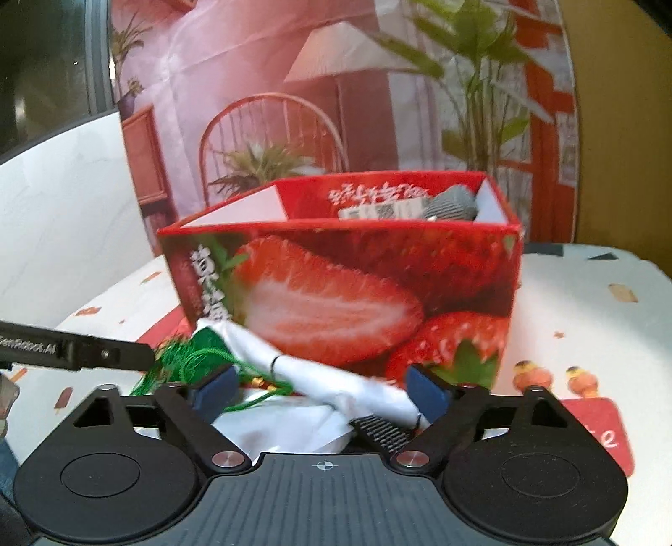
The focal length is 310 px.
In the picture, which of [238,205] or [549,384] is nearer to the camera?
[549,384]

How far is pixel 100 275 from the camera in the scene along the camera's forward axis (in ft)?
3.442

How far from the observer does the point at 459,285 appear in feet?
0.587

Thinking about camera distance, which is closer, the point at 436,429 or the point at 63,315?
the point at 436,429

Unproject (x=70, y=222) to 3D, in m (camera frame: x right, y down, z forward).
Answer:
(-0.988, -0.277, 0.910)

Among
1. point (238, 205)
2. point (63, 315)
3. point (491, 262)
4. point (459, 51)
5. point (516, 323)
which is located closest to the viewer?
point (491, 262)

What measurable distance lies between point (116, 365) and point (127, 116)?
1.006 meters

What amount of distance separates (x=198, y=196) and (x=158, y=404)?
86.3 centimetres

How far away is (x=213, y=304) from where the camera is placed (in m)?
0.285

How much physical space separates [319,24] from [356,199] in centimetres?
45.3

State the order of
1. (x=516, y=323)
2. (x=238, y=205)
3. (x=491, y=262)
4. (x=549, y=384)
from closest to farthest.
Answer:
(x=491, y=262) < (x=549, y=384) < (x=516, y=323) < (x=238, y=205)

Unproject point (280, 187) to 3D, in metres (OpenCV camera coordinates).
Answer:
(-0.064, -0.157, 0.449)

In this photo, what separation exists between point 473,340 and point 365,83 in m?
0.570

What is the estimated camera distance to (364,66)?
1.678ft

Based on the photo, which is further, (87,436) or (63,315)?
(63,315)

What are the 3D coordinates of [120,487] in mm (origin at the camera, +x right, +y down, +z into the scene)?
(-37, 36, 40)

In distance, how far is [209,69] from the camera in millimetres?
611

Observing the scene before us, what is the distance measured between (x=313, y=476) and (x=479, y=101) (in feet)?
2.144

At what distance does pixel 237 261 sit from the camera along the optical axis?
244 millimetres

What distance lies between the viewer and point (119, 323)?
395 mm

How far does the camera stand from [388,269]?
194 mm

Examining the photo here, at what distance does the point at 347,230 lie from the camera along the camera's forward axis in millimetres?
192

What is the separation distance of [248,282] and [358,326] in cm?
9.5
